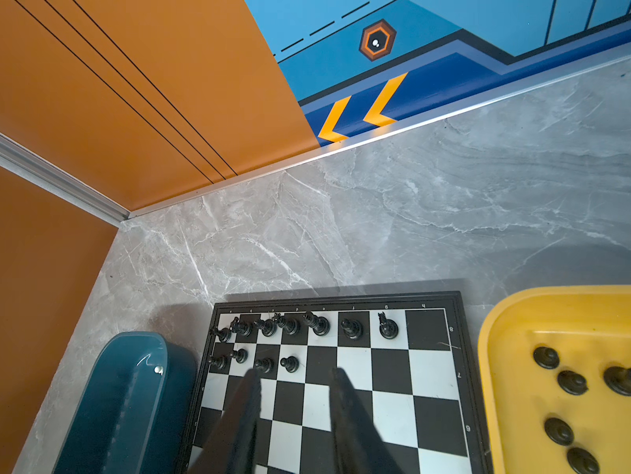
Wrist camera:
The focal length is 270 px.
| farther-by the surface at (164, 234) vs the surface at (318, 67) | 183 mm. |
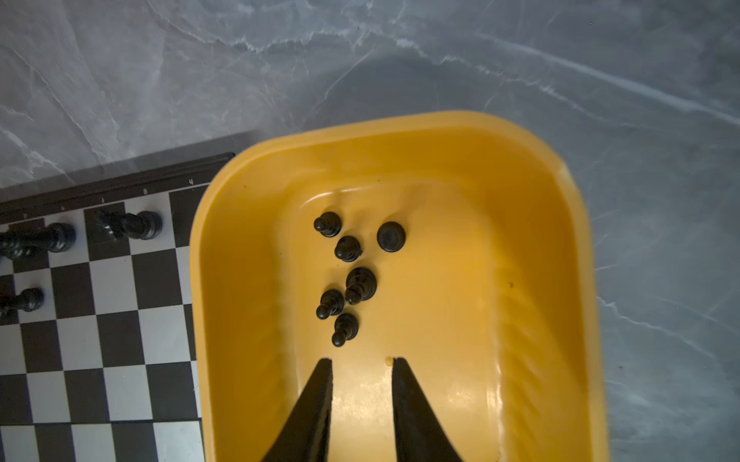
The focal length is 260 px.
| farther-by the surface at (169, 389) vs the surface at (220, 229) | 50 mm. |
